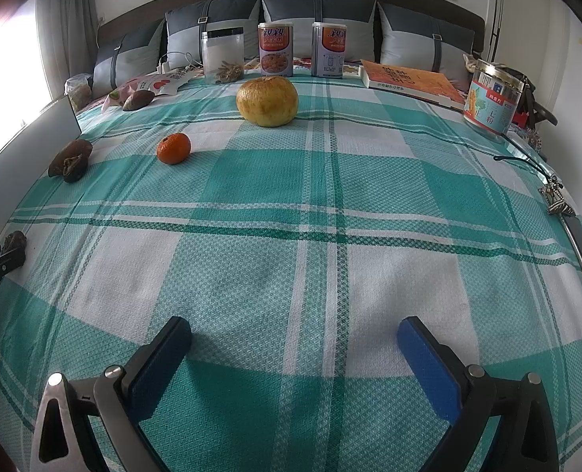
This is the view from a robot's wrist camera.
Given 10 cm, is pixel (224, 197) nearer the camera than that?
no
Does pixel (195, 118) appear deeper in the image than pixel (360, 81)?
no
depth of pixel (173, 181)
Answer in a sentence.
Looking through the camera, pixel (173, 181) is about 18 cm away.
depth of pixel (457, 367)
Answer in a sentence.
The distance between the lens and pixel (457, 367) is 6 cm.
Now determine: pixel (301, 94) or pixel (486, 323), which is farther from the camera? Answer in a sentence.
Between pixel (301, 94) and pixel (486, 323), the object deeper in the scene is pixel (301, 94).
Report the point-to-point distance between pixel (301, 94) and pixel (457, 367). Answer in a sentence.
As the crow flies, pixel (301, 94) to pixel (457, 367) is 37 cm.
